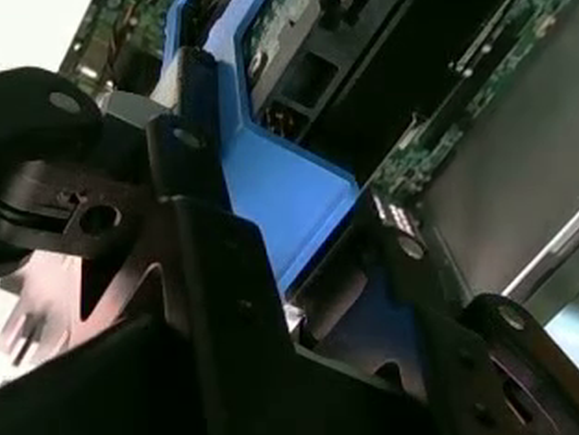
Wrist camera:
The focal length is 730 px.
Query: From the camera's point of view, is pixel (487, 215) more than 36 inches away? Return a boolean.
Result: False
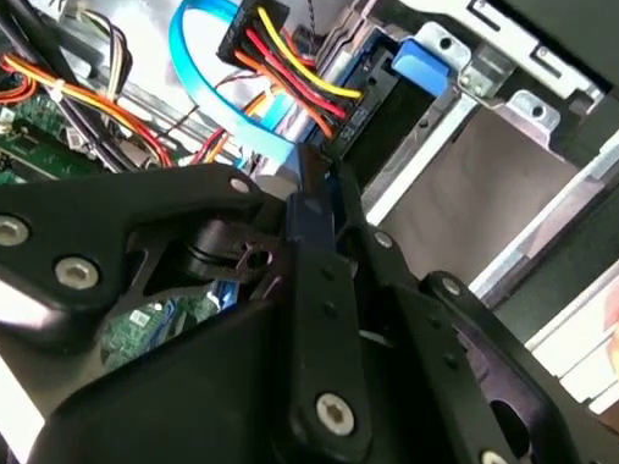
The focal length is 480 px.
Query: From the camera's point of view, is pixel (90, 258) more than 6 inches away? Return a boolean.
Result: False
